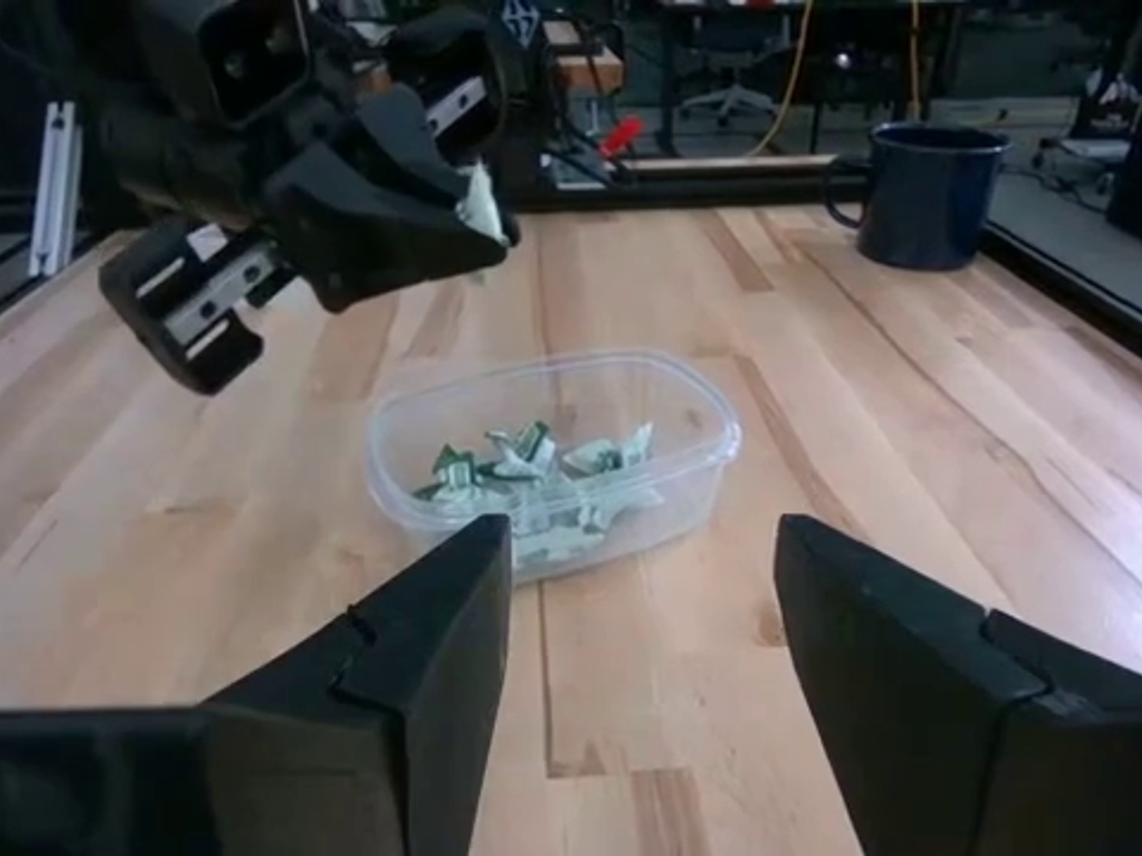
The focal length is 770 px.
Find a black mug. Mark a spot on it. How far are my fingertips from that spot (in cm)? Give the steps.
Where the fingertips would meet: pixel (665, 555), depth ≈ 10.9 cm
Black mug: pixel (933, 167), depth ≈ 54.4 cm
Ahead = object depth − fingertip depth = 54.4 − 10.9 = 43.5 cm
Right of the fingertips ≈ 23.3 cm
Down from the fingertips ≈ -20.0 cm
Total distance = √(ahead² + right² + down²) = √(43.5² + 23.3² + (-20.0)²) = 53.2 cm
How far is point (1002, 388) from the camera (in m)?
0.42
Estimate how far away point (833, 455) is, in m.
0.37
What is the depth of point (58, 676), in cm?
26.3
